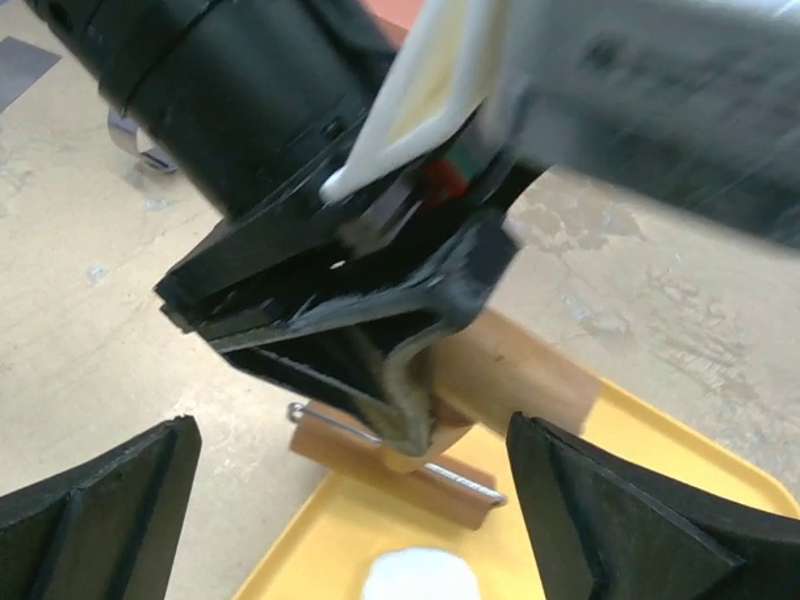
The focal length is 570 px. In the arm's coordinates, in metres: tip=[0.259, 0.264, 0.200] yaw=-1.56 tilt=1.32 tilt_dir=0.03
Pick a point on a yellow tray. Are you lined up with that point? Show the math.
Yellow tray: pixel (352, 523)
Going straight down, the gripper lands at: (354, 414)
Error right in the picture: about -0.017 m
Error up in the picture: about 0.002 m
Picture right, in the arm's axes = (cos(yaw), sin(yaw)) = (cos(-1.56), sin(-1.56)) = (0.011, -1.000)
Picture up, in the arm's axes = (-sin(yaw), cos(yaw)) = (1.000, 0.011)
Move = error right * picture right + error up * picture up = -0.017 * (0.011, -1.000) + 0.002 * (1.000, 0.011) = (0.002, 0.017) m
Target = tip + move = (0.259, 0.264) + (0.002, 0.017) = (0.261, 0.281) m
Length of the move = sqrt(0.002^2 + 0.017^2) = 0.017 m
Lined up (within 0.02 m)? 0.017 < 0.02, so yes
